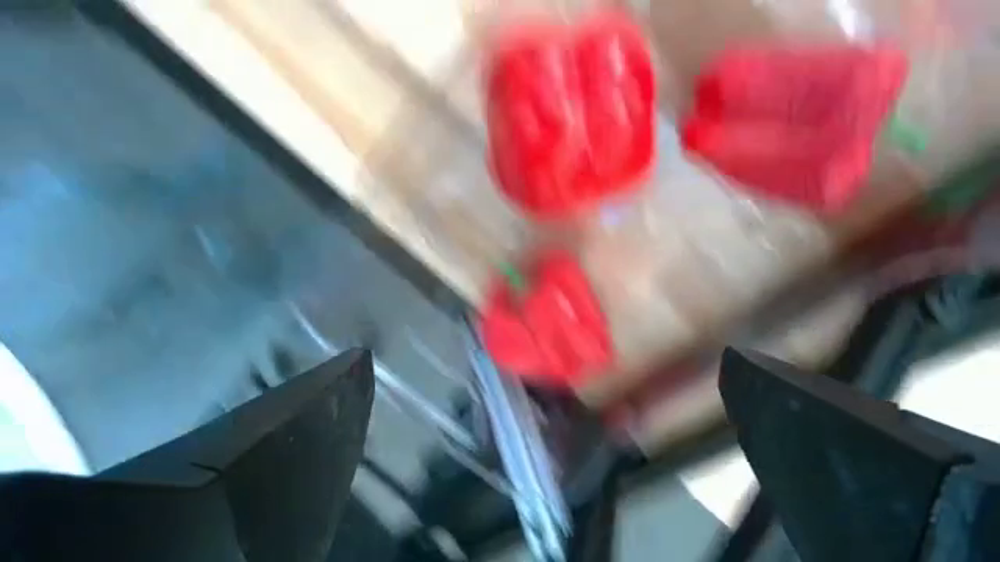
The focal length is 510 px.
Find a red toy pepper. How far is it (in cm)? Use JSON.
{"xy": [571, 83], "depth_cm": 18.3}
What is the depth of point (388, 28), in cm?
26.4
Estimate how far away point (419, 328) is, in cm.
35.8
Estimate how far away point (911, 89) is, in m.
0.222
